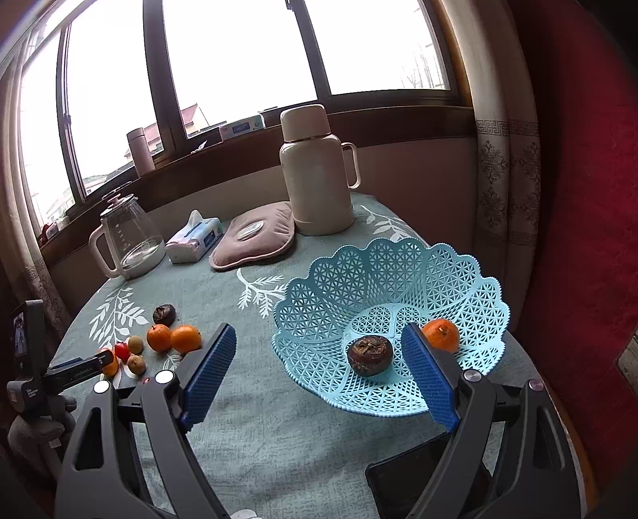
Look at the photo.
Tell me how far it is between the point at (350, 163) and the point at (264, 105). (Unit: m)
0.36
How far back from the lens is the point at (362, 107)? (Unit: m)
0.69
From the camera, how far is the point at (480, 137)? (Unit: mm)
619
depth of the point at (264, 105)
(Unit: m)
0.69
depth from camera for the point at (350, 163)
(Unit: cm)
68
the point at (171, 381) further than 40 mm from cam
yes
